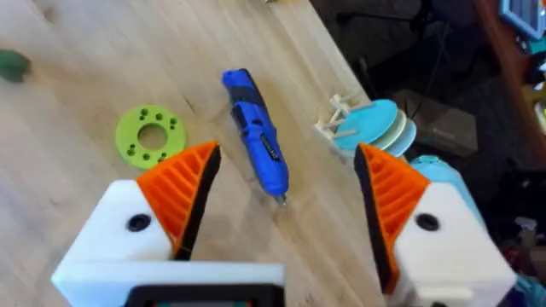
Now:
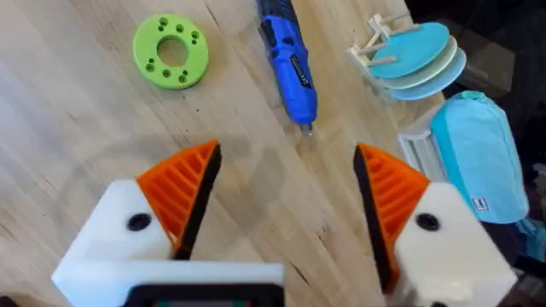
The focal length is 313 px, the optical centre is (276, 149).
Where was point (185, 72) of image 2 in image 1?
[164, 154]
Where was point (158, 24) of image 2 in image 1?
[139, 114]
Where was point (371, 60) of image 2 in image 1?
[335, 133]
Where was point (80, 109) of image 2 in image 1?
[62, 195]
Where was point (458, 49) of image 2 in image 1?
[408, 121]
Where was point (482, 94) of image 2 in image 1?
[436, 157]
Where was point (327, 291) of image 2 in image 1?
out of view
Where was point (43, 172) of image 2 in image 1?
[19, 260]
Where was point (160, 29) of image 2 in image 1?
[141, 118]
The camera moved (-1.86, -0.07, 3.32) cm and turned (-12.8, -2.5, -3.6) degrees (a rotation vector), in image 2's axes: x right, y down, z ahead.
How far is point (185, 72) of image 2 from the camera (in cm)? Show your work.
In image 1: (164, 154)
Lens distortion: small
Without the rotation = (164, 154) rotated by (12.8, 2.5, 3.6) degrees = (179, 77)
Parallax in x = 179 − 185 = -6 px, too small to triangulate
Depth by eye ≈ 39.7 cm
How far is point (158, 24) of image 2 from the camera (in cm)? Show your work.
In image 1: (139, 114)
Lens distortion: small
Without the rotation = (139, 114) rotated by (12.8, 2.5, 3.6) degrees = (153, 33)
Parallax in y = 33 − 24 = 9 px, too small to triangulate
Depth by eye ≈ 37.6 cm
